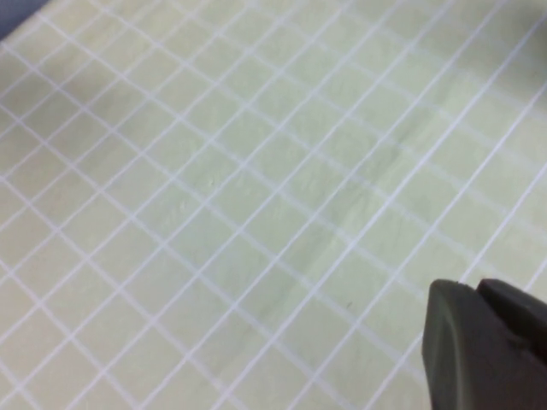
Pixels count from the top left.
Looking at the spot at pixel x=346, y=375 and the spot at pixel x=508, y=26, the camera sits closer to the spot at pixel x=346, y=375.
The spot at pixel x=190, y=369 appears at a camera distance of 381 mm.
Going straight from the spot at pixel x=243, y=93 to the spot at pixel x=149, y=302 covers 211 mm.
